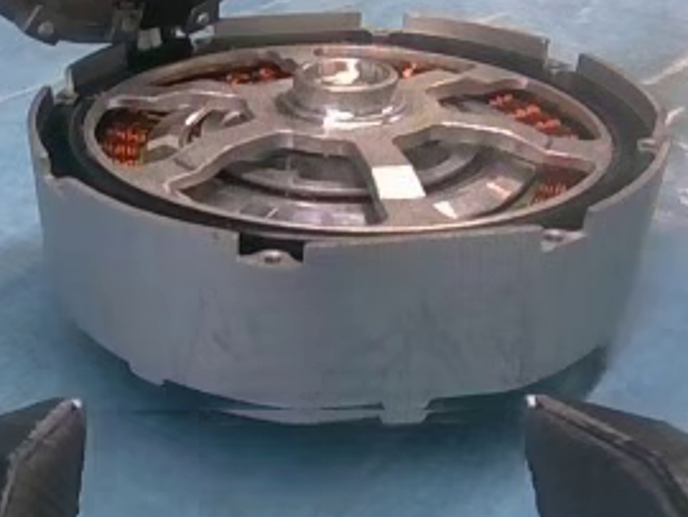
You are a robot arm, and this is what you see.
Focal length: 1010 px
- Please tell me the depth of the spot at <289, 110> as seen from the camera. Tell me briefly.
- Estimated at 6.1 inches.
- Is the spot at <202, 212> nearer to the camera than the spot at <118, 375>, or the other way round? Tell me briefly.
- It looks like the spot at <202, 212> is nearer.
- Checking: how far is the spoked rotor at <337, 156> from my camera right now? Tell me briefly.
- Around 5.9 inches.
